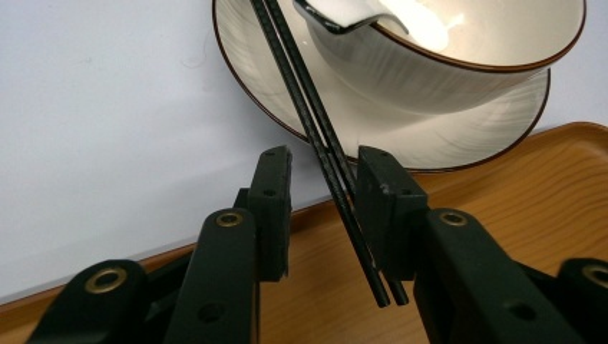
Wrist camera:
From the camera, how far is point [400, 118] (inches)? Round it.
7 in.
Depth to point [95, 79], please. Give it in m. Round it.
0.15 m.
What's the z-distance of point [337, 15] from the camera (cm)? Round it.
8 cm.
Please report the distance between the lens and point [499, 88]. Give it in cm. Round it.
11 cm.
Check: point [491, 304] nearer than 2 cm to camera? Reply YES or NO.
NO.
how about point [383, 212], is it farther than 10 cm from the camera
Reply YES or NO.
NO.
